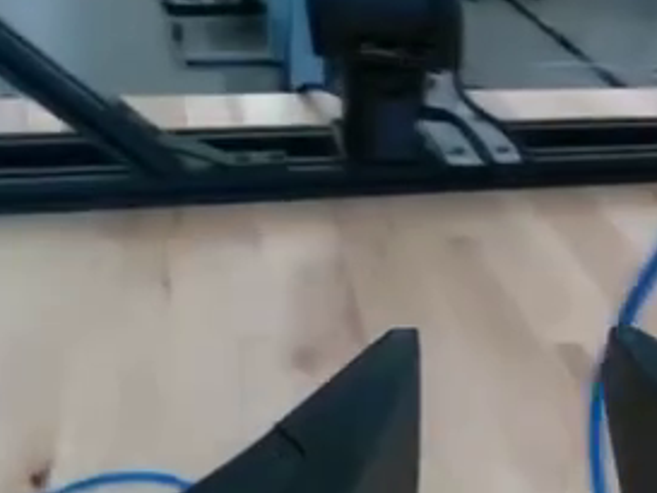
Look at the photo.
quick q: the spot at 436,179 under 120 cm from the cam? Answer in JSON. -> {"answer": true}
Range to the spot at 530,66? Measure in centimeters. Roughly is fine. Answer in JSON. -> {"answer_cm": 306}
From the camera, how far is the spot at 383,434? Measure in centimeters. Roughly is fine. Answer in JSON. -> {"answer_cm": 7}
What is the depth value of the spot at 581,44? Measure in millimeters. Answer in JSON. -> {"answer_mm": 3276}
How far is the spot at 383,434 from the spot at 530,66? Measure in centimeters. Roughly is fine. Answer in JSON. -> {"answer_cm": 319}
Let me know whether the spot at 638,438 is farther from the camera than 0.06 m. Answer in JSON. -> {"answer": true}
